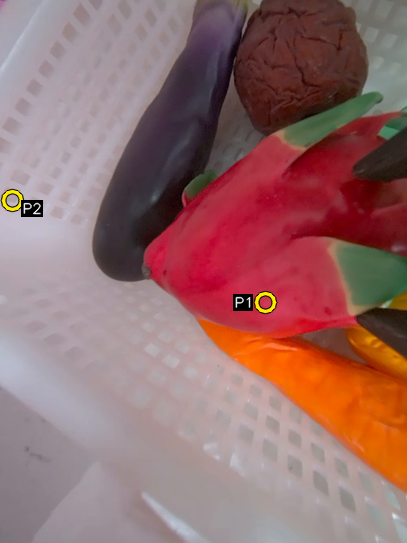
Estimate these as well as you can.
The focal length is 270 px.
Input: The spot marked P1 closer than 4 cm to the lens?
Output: no
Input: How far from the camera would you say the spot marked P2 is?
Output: 15.7 cm
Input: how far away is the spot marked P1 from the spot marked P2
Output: 14.7 cm
